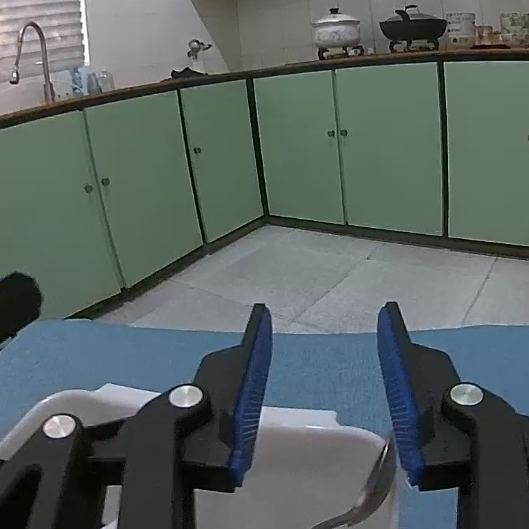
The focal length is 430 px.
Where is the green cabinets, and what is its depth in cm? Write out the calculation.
Pixel: (394, 148)
Edge pixels: (385, 66), (397, 230)
Size in pixels = √((397 - 385)² + (230 - 66)²) = 164 px
Real size ≈ 69.1 cm
Depth = focal length × real size / size in pixels = 430 × 69.1 / 164 = 181.2 cm
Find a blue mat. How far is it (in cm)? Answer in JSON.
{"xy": [497, 357], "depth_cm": 33.1}
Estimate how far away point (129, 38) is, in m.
1.970
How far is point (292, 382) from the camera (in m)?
0.336
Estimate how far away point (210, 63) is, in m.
2.403
